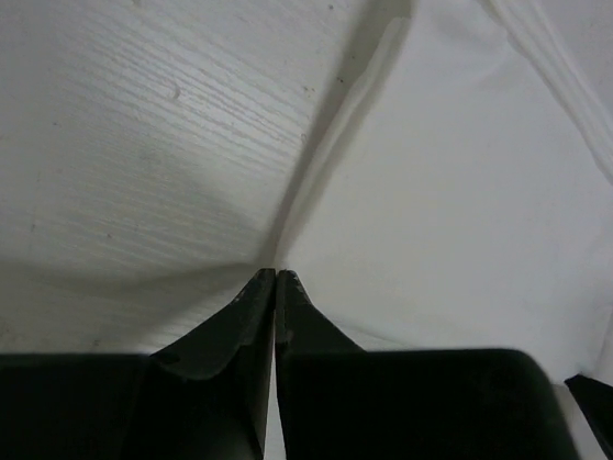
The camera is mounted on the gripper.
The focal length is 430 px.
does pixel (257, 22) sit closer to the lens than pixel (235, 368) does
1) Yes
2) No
2)
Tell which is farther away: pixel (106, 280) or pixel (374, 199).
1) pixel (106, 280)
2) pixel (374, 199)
2)
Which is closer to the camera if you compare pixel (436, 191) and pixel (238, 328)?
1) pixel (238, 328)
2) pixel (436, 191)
1)
